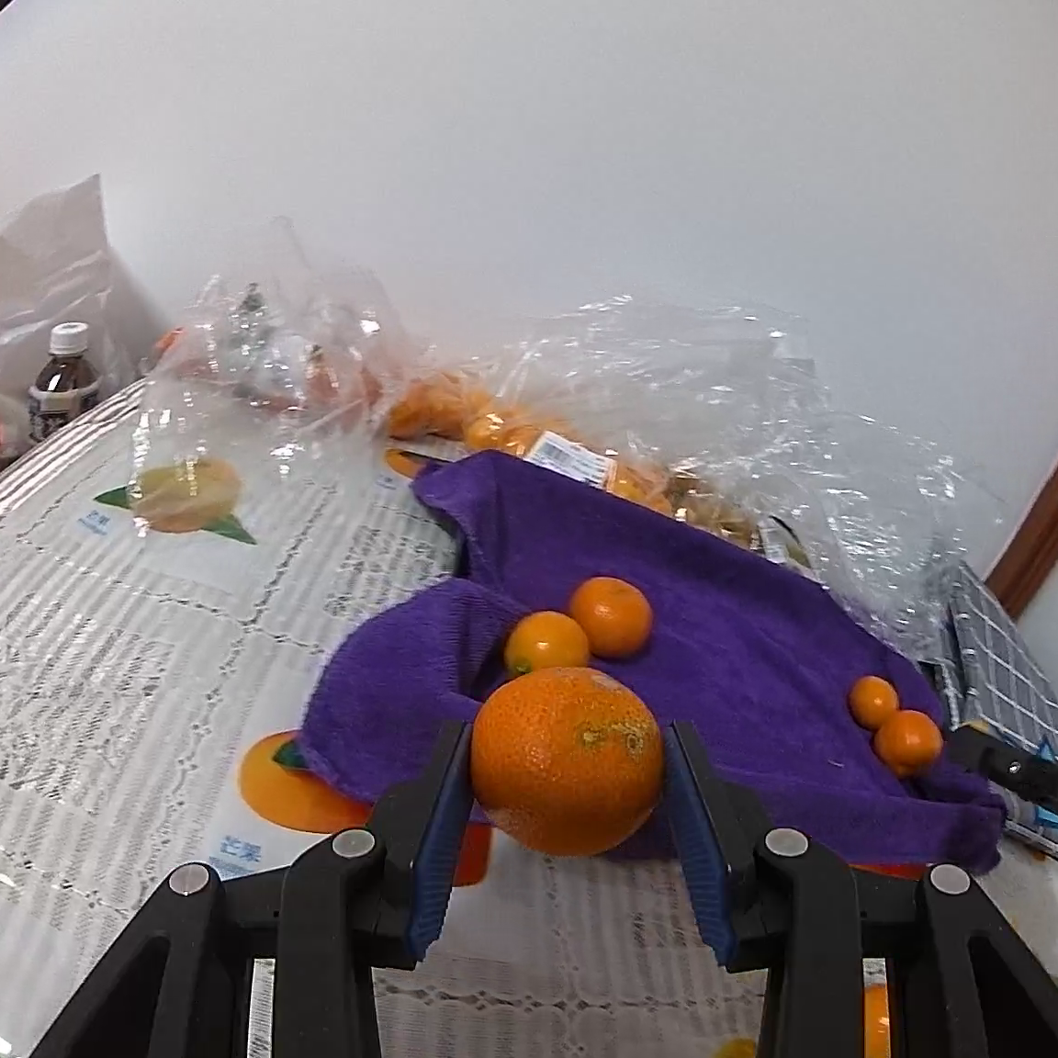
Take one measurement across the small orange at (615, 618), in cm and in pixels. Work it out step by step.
True size ≈ 4.1 cm
Edge pixels: (591, 578), (636, 652)
Size in the image = √((636 - 591)² + (652 - 578)²) = 87 px
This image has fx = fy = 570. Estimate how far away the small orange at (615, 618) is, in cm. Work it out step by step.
Distance = focal length × true size / size in the image = 570 × 4.1 / 87 = 26.9 cm
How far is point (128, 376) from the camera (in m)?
0.36
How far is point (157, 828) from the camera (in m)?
0.12
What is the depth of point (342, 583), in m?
0.24
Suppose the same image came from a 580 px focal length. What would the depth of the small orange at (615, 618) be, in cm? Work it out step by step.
Distance = focal length × true size / size in the image = 580 × 4.1 / 87 = 27.3 cm
